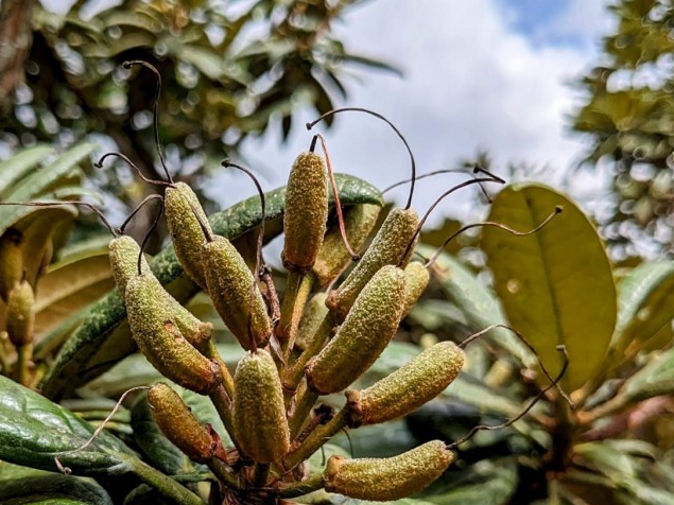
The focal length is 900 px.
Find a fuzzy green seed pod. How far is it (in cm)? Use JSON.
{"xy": [360, 333], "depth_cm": 13.7}
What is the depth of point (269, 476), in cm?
15.1
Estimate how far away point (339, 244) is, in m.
0.173
